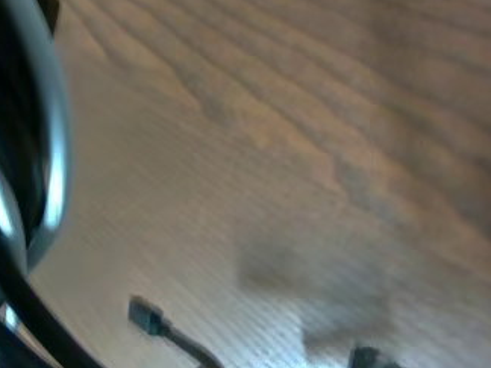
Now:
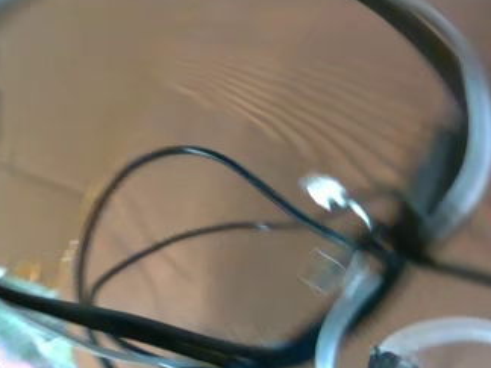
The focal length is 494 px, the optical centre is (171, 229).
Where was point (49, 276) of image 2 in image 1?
out of view
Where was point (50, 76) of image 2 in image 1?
out of view
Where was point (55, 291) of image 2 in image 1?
out of view
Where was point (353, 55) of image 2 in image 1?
out of view
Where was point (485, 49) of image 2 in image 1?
out of view
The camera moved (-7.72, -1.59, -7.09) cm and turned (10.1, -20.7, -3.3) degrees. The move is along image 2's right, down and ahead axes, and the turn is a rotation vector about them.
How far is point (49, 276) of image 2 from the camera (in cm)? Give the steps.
In image 1: out of view, so can't triangulate
Depth by eye ≈ 99.1 cm
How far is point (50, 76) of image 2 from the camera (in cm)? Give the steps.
In image 1: out of view, so can't triangulate
Depth by eye ≈ 82.7 cm
